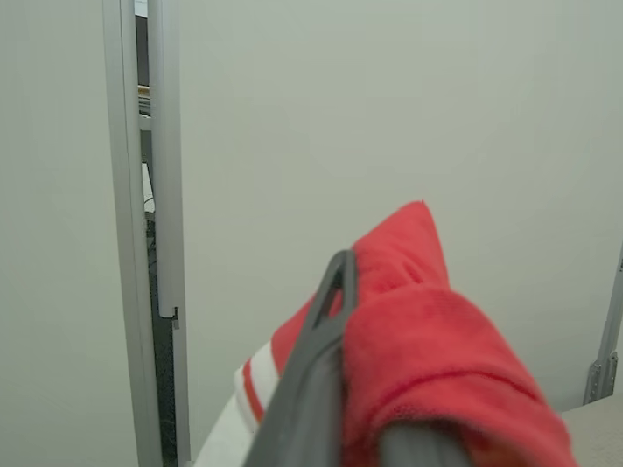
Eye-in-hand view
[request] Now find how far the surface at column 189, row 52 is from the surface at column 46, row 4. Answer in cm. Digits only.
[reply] 14.6
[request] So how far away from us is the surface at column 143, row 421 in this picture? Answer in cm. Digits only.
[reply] 62.3
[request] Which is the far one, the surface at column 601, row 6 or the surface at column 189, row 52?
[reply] surface at column 601, row 6
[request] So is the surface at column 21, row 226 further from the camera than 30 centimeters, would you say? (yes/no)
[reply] Yes.
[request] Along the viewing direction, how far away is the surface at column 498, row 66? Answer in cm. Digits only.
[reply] 66.2
